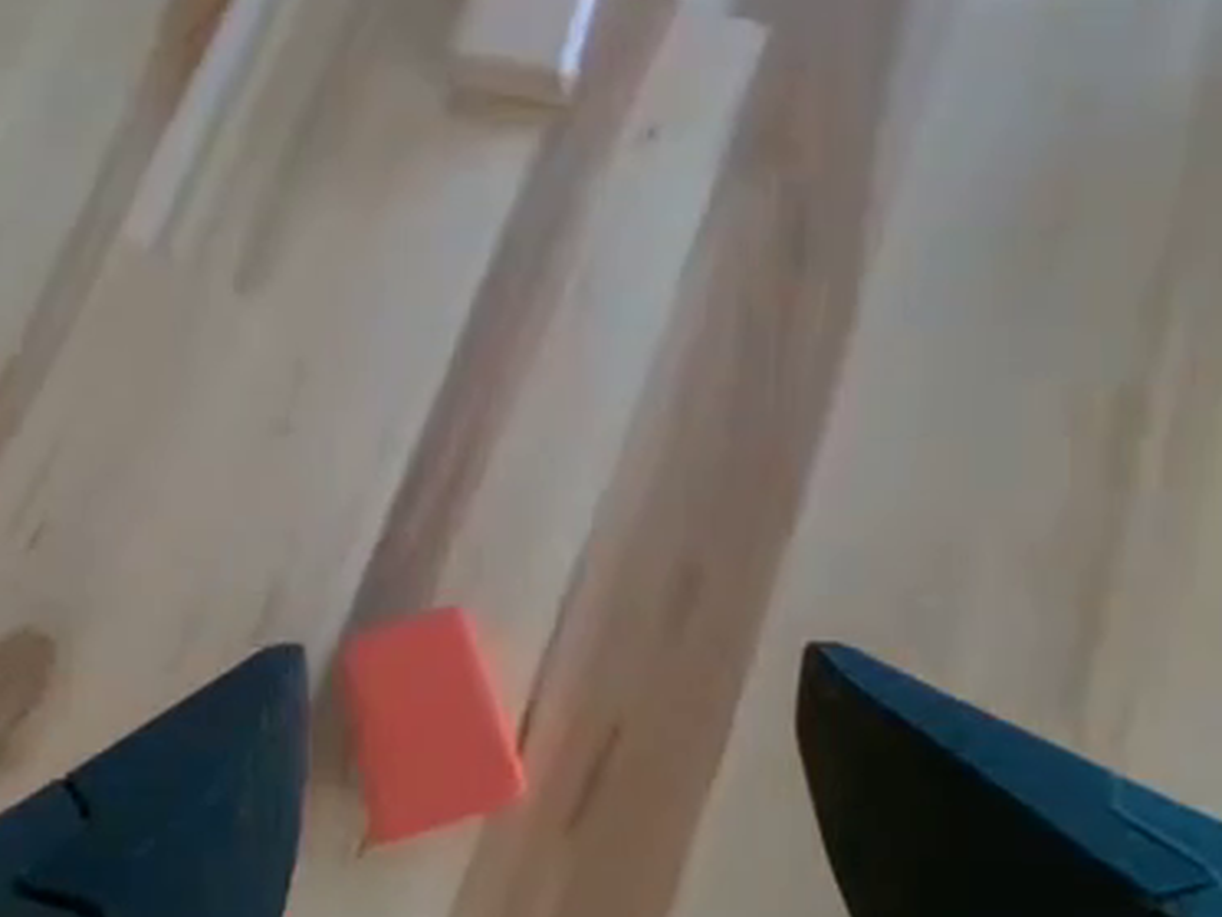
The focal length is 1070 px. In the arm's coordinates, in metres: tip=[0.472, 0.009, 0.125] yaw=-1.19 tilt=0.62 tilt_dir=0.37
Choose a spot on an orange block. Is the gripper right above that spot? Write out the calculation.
Orange block: at (438, 764)
Spot straight below the gripper: (514, 737)
Error right in the image ≈ -0.015 m
Error up in the image ≈ -0.005 m
Image right, in the arm's axes = (cos(yaw), sin(yaw)) = (cos(-1.19), sin(-1.19)) = (0.372, -0.928)
Image up, in the arm's axes = (-sin(yaw), cos(yaw)) = (0.928, 0.372)
Move = error right × image right + error up × image up = -0.015 × (0.372, -0.928) + (-0.005) × (0.928, 0.372) = (-0.010, 0.012) m
Target = tip + move = (0.472, 0.009) + (-0.010, 0.012) = (0.462, 0.021) m
Length of the move = √((-0.010)² + 0.012²) = 0.016 m
Lined up (within 0.02 m)? 0.016 < 0.02, so yes
